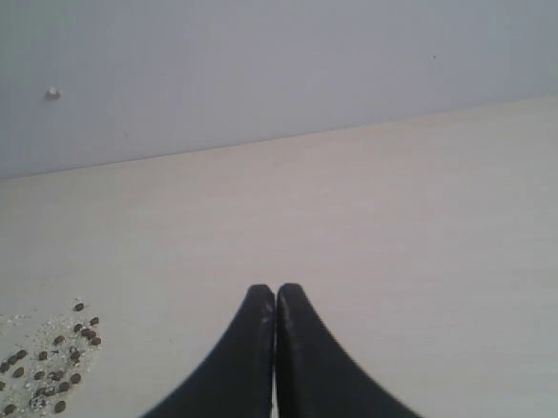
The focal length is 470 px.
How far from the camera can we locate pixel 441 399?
1.012 feet

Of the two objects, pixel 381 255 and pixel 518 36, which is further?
pixel 518 36

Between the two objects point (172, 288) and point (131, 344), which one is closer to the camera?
point (131, 344)

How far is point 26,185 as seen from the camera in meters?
0.74

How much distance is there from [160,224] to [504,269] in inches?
14.42

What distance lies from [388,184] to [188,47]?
329mm

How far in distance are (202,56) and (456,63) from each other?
13.10 inches

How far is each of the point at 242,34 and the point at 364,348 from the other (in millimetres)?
434

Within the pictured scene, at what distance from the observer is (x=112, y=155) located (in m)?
0.76

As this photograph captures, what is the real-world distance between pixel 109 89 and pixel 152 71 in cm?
7.8

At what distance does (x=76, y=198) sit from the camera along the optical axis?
662 mm

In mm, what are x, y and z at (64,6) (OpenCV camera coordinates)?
(-288, -273, 623)

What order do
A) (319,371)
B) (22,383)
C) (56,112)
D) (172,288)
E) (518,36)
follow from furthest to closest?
(56,112)
(518,36)
(172,288)
(22,383)
(319,371)

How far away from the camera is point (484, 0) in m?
0.54

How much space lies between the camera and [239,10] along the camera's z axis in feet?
1.94

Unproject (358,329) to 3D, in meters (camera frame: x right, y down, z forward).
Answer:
(0.061, 0.093, 0.367)

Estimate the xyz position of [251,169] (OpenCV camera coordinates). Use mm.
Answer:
(-37, -53, 631)

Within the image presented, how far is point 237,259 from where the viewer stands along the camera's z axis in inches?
18.55

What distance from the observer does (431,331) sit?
352 millimetres

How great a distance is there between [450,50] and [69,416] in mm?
559

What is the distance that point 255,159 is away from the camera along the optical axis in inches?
25.83

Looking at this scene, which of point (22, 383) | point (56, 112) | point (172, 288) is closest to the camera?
point (22, 383)

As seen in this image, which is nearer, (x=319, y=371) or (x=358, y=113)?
(x=319, y=371)
